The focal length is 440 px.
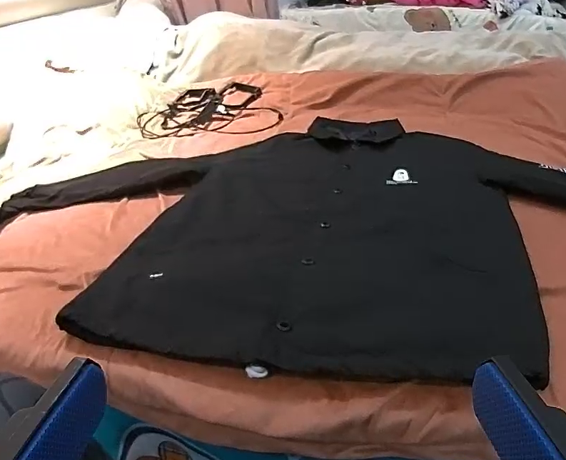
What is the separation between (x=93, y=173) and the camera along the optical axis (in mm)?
829

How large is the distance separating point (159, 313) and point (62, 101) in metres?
1.022

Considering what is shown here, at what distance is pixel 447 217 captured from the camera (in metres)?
0.530

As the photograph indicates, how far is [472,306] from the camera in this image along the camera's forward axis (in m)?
0.379

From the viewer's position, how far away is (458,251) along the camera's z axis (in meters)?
0.460

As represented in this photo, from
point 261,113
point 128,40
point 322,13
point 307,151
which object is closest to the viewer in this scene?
point 307,151

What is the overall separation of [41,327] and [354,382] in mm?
320

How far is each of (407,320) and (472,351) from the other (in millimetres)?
67

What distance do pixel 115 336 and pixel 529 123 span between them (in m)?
0.935

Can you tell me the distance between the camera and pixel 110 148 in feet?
3.383

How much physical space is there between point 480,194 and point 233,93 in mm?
791

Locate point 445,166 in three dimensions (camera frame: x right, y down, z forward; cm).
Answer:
(26.3, -10.3, 67.9)

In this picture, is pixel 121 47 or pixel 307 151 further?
pixel 121 47

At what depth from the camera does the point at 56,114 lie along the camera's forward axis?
1.122 m

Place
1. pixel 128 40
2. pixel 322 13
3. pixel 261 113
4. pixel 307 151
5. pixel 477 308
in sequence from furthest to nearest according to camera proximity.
1. pixel 322 13
2. pixel 128 40
3. pixel 261 113
4. pixel 307 151
5. pixel 477 308

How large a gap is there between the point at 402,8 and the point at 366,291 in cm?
167.9

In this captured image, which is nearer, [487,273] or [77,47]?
[487,273]

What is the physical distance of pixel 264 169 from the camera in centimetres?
72.9

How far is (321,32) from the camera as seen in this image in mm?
1366

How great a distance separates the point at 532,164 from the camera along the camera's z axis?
644 mm

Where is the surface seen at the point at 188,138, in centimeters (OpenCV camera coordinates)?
(-22.5, -21.9, 102.4)

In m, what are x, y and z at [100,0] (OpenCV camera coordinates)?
(-0.767, -0.970, 1.572)

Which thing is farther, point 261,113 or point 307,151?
point 261,113
